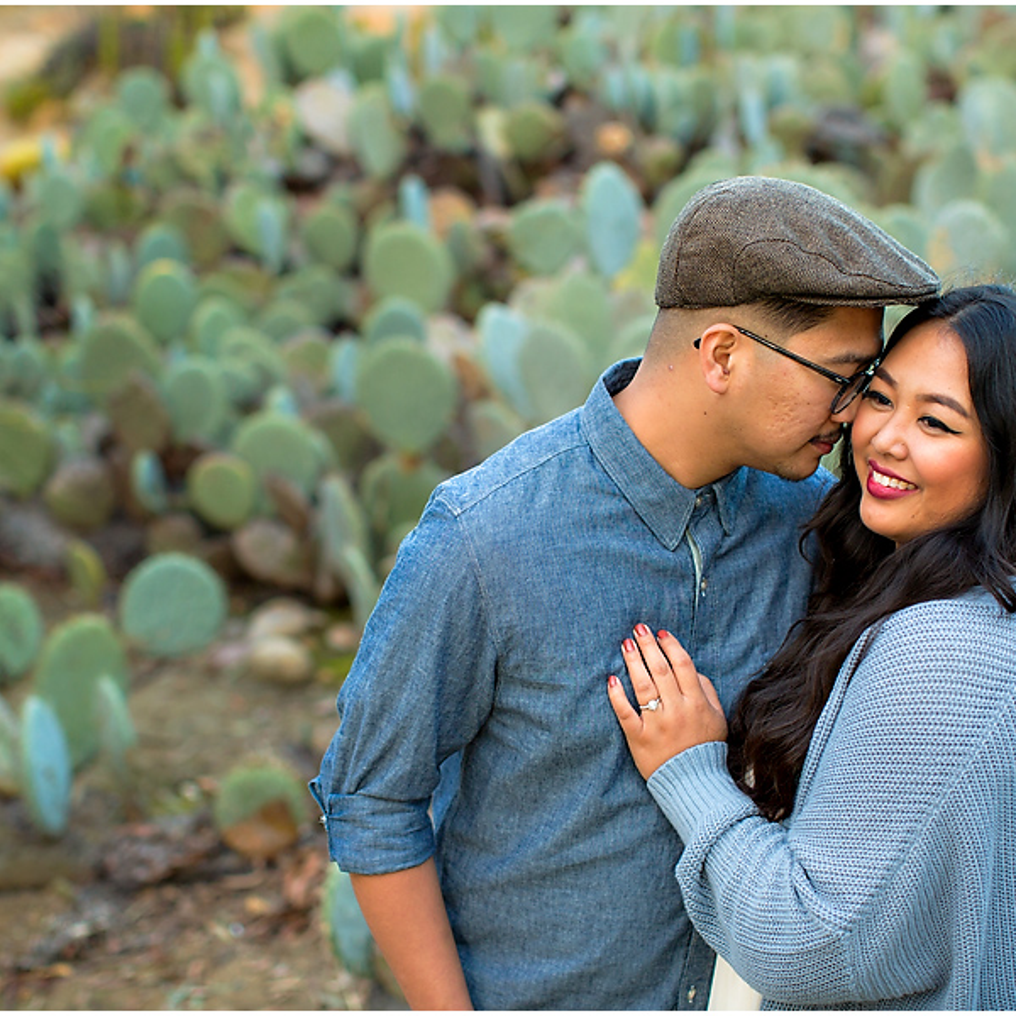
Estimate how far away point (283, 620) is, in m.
4.824
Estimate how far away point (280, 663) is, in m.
4.516
